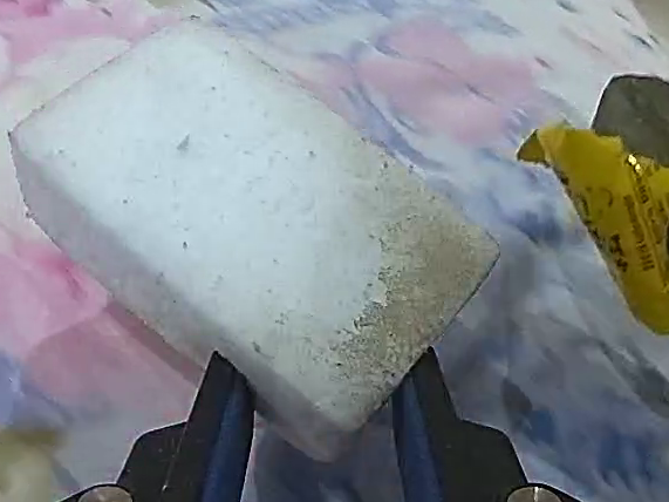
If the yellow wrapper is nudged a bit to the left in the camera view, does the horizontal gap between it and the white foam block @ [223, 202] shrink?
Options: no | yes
yes
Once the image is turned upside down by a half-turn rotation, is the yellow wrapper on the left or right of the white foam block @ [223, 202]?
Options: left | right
left
